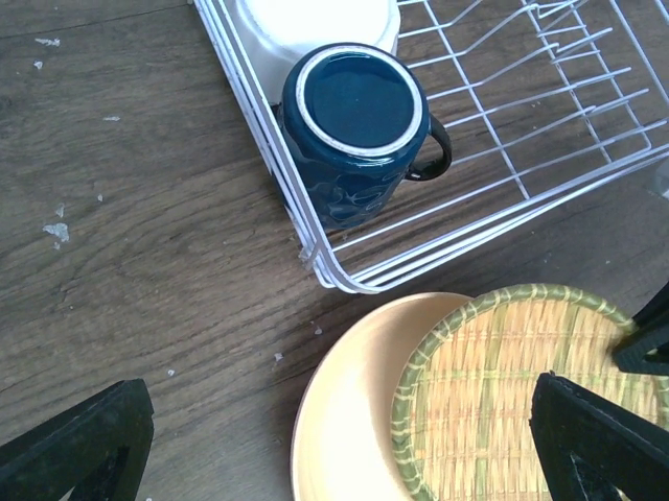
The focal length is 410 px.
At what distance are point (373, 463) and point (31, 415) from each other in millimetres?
204

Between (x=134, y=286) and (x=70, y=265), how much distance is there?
0.040 m

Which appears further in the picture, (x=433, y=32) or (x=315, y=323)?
(x=433, y=32)

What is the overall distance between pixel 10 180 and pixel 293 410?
23.6cm

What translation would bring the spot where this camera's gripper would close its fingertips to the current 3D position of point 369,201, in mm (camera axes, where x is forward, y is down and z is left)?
(157, -67, -18)

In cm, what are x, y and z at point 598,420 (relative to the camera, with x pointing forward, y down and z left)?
(7.0, 2.9, -4.5)

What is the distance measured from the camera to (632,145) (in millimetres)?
418

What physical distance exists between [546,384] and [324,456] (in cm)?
19.1

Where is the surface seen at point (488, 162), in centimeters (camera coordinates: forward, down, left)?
(36.7, -8.3, -13.5)

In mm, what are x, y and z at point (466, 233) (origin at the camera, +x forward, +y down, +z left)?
(342, -17, -107)

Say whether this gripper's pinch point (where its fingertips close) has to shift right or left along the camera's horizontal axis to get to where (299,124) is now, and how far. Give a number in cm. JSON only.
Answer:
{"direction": "left", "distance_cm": 2.1}

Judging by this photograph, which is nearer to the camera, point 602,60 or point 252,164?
point 252,164

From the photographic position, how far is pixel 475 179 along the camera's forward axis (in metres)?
0.359

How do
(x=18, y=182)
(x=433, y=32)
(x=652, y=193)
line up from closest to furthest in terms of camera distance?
(x=18, y=182), (x=433, y=32), (x=652, y=193)

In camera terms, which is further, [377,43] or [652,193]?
[652,193]

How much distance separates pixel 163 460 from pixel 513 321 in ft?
0.757

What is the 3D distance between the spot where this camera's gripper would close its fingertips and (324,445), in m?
0.173

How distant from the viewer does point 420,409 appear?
254 mm

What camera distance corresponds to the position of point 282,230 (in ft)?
0.988

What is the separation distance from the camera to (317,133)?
208 mm

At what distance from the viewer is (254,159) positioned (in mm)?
308

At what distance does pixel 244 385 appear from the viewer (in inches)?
10.60

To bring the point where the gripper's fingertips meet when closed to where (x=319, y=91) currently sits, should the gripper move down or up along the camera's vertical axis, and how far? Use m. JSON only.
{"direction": "up", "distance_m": 0.121}

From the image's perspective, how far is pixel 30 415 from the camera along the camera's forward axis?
0.234m

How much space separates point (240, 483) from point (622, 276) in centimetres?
37.1

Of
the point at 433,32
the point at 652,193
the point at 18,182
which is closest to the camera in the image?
the point at 18,182

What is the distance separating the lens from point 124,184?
0.278m
